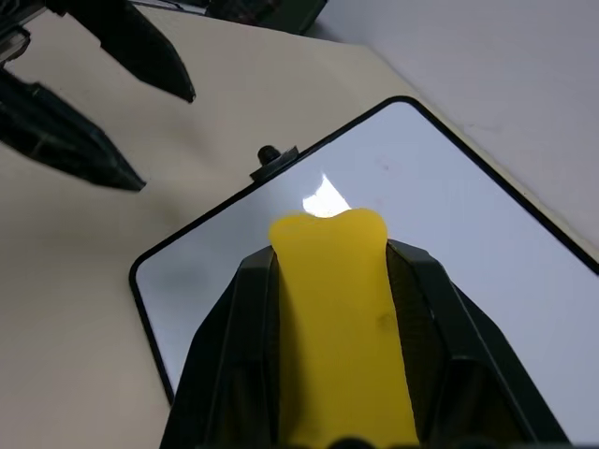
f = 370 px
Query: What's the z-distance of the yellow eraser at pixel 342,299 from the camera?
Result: 3.6in
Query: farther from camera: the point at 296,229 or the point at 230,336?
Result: the point at 296,229
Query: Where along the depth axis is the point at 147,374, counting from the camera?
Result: 7.4in
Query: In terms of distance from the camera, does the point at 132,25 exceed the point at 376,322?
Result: yep
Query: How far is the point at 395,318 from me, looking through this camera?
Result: 3.5in
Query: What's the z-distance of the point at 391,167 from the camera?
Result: 7.7in
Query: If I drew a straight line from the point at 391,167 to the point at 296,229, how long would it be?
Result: 4.5in
